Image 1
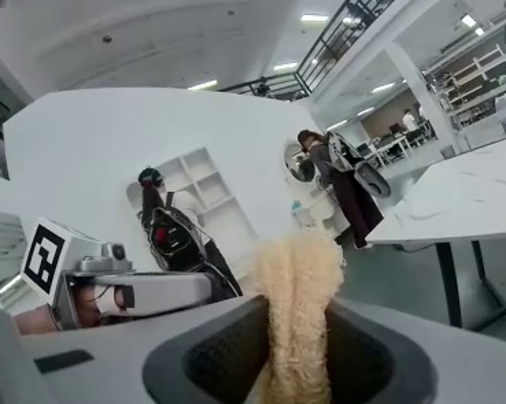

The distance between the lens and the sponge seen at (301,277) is 0.1 metres.
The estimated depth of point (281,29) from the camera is 5.4 metres.
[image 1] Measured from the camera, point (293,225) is 2.6 metres away.
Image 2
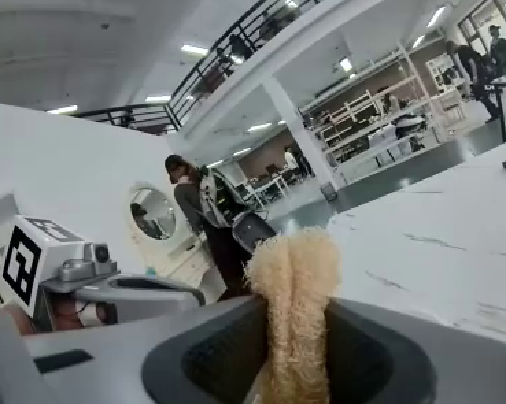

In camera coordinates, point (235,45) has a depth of 3.7 metres.
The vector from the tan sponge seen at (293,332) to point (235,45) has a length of 4.9 metres.
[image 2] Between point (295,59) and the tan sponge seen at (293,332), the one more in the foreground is the tan sponge seen at (293,332).
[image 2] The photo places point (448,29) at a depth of 2.8 metres.
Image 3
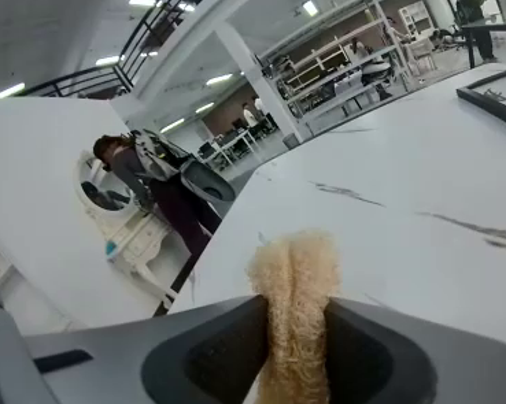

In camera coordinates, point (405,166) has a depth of 0.2 metres.
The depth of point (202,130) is 6.3 metres.
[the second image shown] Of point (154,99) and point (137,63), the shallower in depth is point (137,63).
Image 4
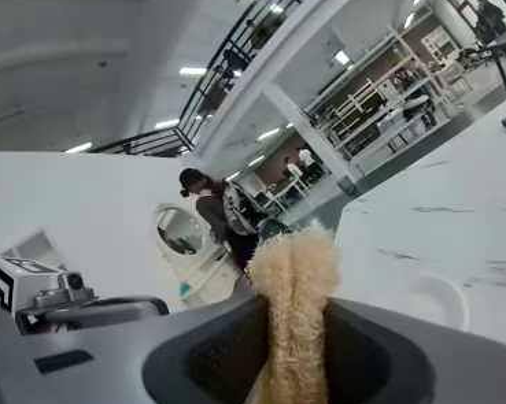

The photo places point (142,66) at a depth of 4.8 metres.
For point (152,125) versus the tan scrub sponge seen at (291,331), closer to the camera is the tan scrub sponge seen at (291,331).
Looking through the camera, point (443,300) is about 0.2 metres away.
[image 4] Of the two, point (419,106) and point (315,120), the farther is point (315,120).
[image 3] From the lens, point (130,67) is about 4.0 metres away.
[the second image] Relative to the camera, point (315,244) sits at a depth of 0.1 metres.
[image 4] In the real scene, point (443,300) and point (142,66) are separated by 6.8 metres, point to point.
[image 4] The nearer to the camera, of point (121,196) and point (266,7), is point (121,196).
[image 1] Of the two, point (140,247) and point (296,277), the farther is point (140,247).
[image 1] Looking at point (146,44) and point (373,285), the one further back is point (146,44).
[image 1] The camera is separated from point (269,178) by 2.6 metres.
